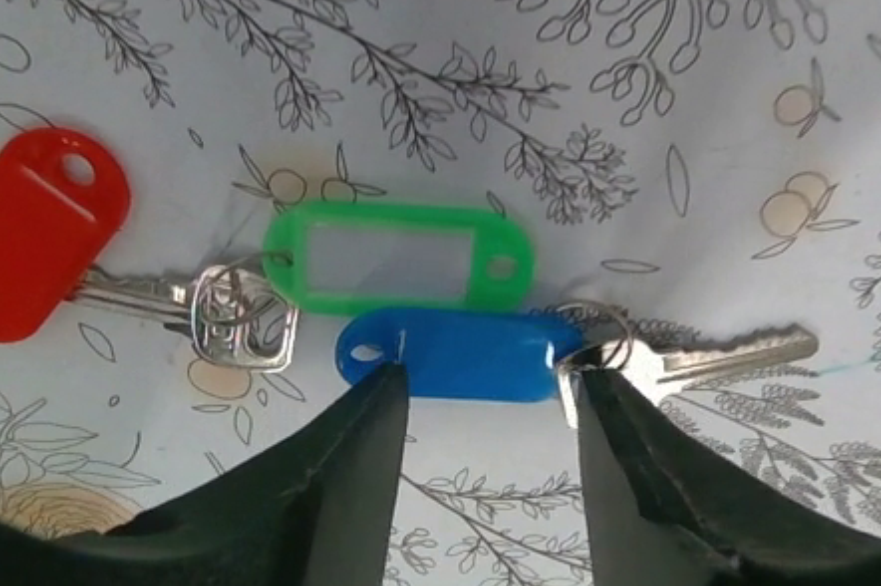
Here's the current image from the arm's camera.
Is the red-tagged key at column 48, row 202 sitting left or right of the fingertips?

My answer: left.

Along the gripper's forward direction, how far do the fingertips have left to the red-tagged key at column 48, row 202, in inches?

Approximately 0.6 in.

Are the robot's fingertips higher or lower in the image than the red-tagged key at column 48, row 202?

In the image, the robot's fingertips appear lower than the red-tagged key at column 48, row 202.

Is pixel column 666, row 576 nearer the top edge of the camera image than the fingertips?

No.

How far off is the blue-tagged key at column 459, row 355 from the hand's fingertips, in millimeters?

Something like 8 mm.

